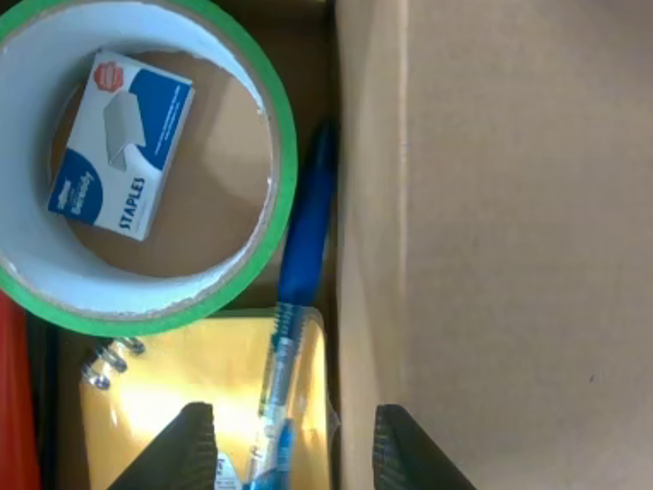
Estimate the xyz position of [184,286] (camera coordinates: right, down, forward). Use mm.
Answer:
(-41, 12, 158)

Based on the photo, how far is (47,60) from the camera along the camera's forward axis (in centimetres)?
14.5

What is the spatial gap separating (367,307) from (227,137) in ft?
0.287

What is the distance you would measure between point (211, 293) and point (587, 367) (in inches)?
3.39

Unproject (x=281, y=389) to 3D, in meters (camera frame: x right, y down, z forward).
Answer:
(-0.014, 0.044, 0.169)

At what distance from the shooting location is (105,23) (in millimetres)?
143

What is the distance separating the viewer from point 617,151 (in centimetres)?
10.2

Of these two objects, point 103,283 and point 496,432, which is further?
point 103,283

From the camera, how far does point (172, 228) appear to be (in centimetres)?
18.5

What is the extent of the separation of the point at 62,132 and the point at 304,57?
0.080 m

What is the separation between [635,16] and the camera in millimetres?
99

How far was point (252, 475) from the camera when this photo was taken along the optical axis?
17.5 centimetres

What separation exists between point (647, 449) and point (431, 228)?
0.063 m

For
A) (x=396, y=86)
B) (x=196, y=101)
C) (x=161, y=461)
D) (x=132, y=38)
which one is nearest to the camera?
(x=161, y=461)

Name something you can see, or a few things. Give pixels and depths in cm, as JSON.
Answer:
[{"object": "blue pen", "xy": [300, 288], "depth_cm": 17.0}, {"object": "green tape roll", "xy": [242, 211], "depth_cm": 18.7}, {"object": "yellow spiral notebook", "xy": [156, 406], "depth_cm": 17.6}, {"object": "small blue box", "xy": [119, 144], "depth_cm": 16.7}]

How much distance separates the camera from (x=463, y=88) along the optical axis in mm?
94

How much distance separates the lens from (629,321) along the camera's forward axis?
0.107m

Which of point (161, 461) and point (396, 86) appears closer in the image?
point (161, 461)
